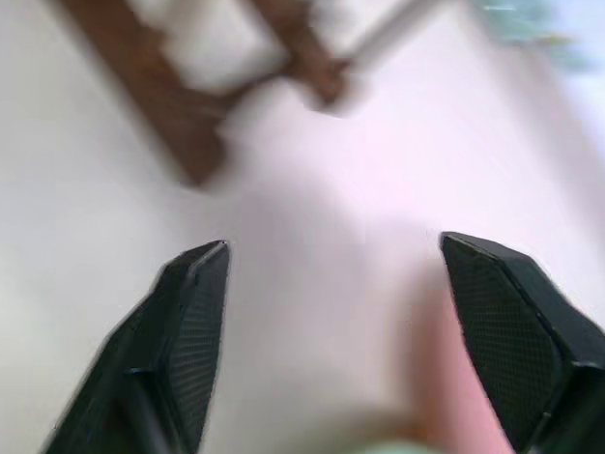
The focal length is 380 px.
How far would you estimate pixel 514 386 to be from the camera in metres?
0.069

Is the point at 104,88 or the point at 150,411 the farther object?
the point at 104,88

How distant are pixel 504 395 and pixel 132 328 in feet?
0.230

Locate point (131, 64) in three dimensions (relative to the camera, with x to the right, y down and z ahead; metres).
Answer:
(-0.070, -0.067, 0.154)

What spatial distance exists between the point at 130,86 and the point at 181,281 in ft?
0.383

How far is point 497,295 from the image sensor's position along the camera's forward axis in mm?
74

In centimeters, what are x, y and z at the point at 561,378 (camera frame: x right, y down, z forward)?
(4.0, 2.3, 5.9)

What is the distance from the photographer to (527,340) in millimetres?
66

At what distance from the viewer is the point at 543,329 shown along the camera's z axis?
62 millimetres

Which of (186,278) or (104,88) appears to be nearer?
(186,278)

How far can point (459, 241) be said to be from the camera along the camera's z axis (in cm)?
9.3

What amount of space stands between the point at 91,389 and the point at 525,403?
72 millimetres

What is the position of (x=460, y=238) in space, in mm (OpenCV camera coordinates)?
(39, 3, 95)

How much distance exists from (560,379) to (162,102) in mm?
157

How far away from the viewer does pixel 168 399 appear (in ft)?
0.199

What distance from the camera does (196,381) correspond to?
7.2 cm

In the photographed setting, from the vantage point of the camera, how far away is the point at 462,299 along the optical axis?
0.303 ft

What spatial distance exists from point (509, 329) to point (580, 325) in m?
0.011

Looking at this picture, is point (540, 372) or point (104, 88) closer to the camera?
point (540, 372)

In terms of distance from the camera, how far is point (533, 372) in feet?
0.211

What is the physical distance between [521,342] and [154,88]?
0.506 ft
